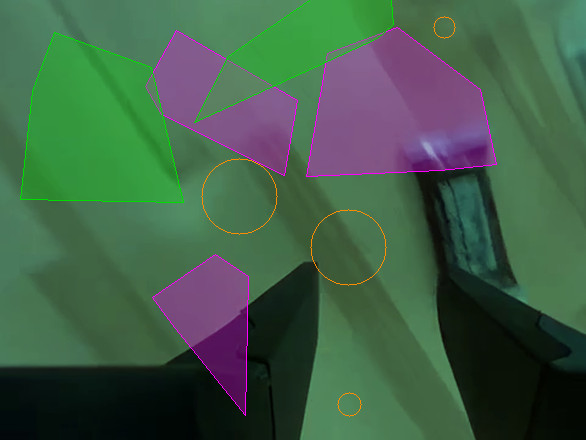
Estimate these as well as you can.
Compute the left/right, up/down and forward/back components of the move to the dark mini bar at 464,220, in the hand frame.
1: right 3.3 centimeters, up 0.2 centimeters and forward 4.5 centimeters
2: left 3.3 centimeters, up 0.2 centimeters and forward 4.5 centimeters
1
